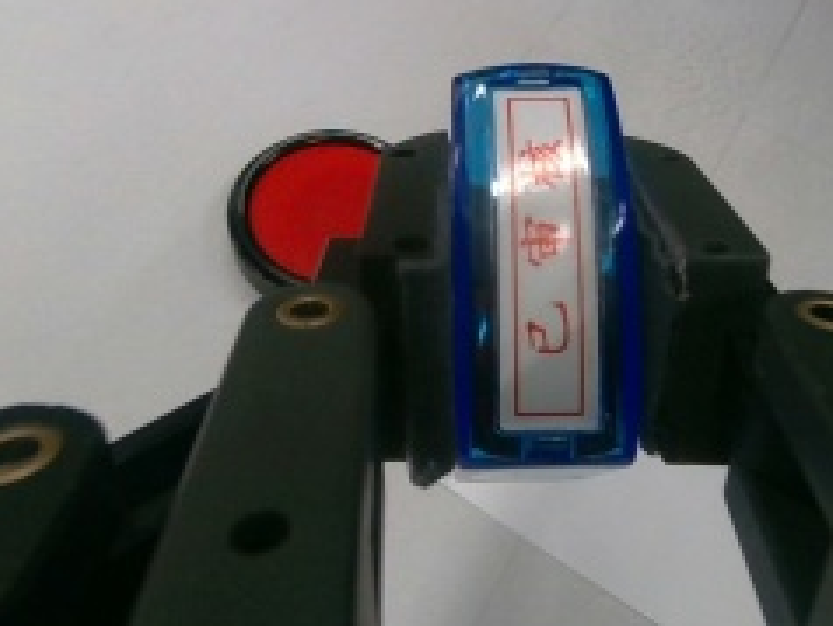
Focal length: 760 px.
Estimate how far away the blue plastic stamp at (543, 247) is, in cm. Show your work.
Physical span ~ 5.6 cm
Edge pixels: (537, 64), (551, 466)
Span in pixels = sqrt((551 - 537)**2 + (466 - 64)**2) = 402 px
Distance = focal length * physical span / span in pixels = 760 * 5.6 / 402 = 10.6 cm
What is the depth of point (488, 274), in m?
0.098
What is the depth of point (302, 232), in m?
0.240
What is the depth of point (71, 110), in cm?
26.3
